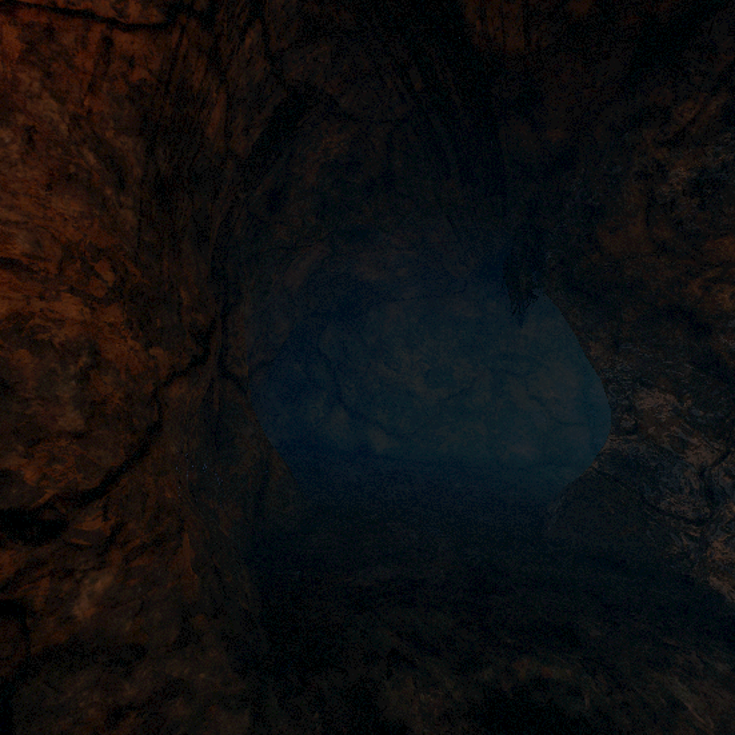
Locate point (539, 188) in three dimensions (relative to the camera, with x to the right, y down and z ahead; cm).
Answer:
(239, -248, 572)

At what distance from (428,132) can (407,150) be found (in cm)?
39

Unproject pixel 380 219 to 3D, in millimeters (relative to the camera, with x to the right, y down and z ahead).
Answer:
(227, -2408, 6789)

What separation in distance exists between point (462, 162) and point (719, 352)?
156 inches

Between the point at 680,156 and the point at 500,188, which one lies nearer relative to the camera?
the point at 680,156

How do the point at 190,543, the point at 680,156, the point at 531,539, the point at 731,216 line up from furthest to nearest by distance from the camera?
the point at 531,539, the point at 680,156, the point at 731,216, the point at 190,543

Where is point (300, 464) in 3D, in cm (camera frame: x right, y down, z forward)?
(-133, 194, 877)

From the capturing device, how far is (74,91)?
2.08 meters

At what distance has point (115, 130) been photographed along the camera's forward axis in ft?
7.37

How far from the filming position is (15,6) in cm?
191

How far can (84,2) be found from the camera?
200 cm

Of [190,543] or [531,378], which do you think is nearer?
[190,543]

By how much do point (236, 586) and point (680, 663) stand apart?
307 centimetres

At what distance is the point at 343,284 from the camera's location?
896 cm

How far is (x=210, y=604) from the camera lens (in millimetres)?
2472

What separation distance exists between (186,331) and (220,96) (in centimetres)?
165

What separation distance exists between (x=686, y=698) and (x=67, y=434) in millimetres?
3865

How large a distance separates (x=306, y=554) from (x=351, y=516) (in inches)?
41.3

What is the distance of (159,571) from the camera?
2.25 meters

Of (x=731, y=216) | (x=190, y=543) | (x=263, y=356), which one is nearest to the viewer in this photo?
(x=190, y=543)

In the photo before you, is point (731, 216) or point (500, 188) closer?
point (731, 216)

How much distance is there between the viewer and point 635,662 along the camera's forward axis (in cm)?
289

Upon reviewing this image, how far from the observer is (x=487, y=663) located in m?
2.76
